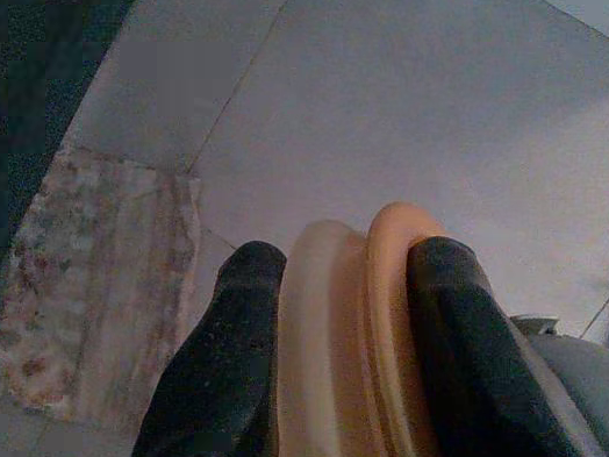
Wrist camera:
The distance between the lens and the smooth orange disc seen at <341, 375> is 67mm.
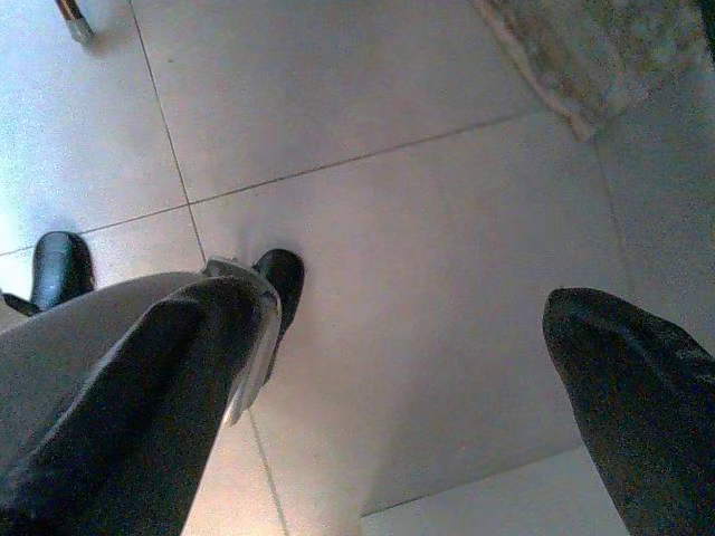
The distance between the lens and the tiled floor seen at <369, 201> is 616mm.
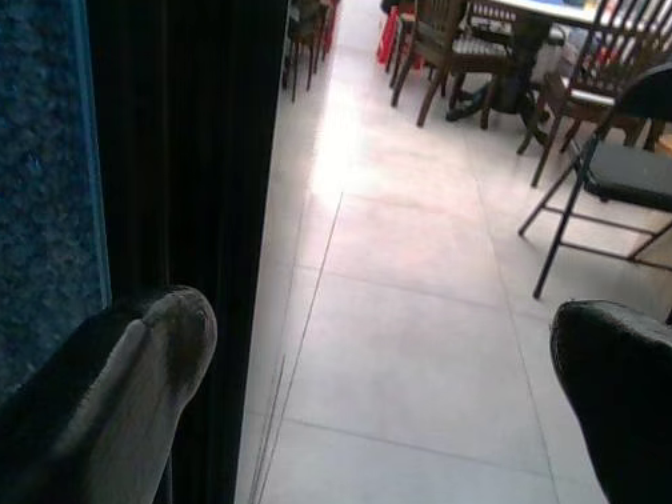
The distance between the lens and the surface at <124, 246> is 235mm.
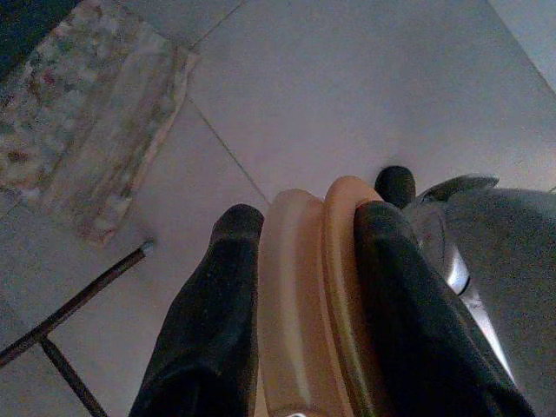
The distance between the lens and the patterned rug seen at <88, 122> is 665mm.
